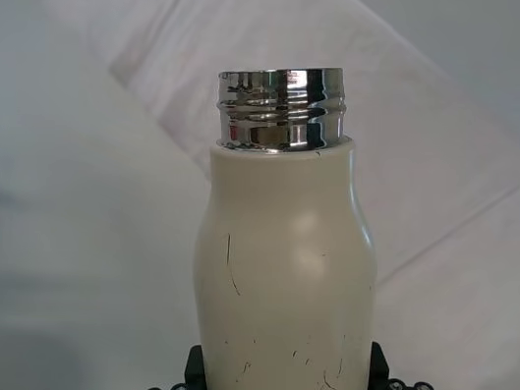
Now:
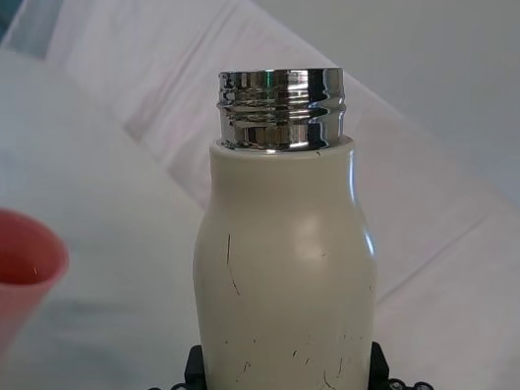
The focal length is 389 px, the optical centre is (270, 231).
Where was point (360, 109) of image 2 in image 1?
[378, 55]
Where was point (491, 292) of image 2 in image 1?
[513, 273]
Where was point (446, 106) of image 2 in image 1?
[476, 58]
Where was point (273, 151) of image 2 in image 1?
moved
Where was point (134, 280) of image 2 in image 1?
[103, 247]
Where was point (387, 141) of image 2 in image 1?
[408, 95]
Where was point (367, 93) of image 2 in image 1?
[388, 36]
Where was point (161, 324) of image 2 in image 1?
[133, 300]
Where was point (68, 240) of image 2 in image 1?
[24, 197]
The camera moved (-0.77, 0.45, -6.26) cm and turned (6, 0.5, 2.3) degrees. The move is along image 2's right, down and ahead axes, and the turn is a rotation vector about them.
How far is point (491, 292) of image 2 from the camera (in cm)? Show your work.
In image 1: (513, 273)
Lens distortion: small
Corrected for the turn = (513, 273) rotated by (-6, -0.5, -2.3) degrees = (514, 305)
Disparity in x = 514 − 491 = 23 px
Pixels from centre = 514 − 270 = 244 px
Depth = (focal length × move right − pixels from centre × move ahead) / disparity = (389 × (-0.77) − 244 × (-6.26)) / 23 = (-299.53 − (-1527.44)) / 23 = 1227.91 / 23 = 53.4 cm
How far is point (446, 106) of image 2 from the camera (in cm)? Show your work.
In image 1: (476, 58)
Lens distortion: small
Corrected for the turn = (476, 58) rotated by (-6, -0.5, -2.3) degrees = (458, 98)
Disparity in x = 458 − 446 = 12 px
Pixels from centre = 458 − 270 = 188 px
Depth = (focal length × move right − pixels from centre × move ahead) / disparity = (389 × (-0.77) − 188 × (-6.26)) / 12 = (-299.53 − (-1176.88)) / 12 = 877.35 / 12 = 73.1 cm
